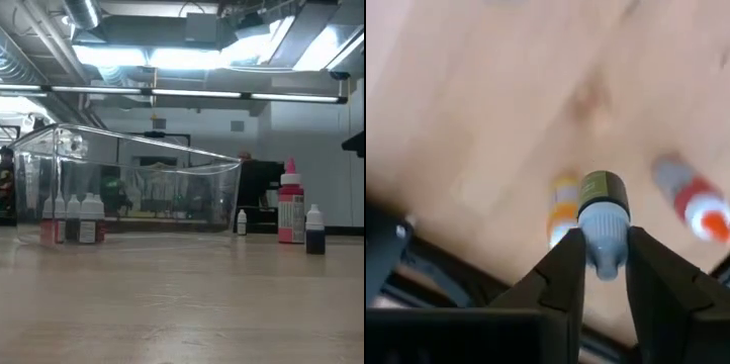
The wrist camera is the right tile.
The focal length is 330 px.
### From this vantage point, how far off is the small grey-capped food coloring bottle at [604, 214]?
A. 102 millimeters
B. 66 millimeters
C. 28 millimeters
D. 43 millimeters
A

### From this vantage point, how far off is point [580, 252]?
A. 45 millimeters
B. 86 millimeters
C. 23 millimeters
B

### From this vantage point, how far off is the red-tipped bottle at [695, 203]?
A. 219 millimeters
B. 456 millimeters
A

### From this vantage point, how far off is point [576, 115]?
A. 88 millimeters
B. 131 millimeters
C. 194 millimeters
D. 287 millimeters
D

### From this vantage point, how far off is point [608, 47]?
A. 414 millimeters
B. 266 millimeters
B

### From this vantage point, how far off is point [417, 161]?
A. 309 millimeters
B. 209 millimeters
A

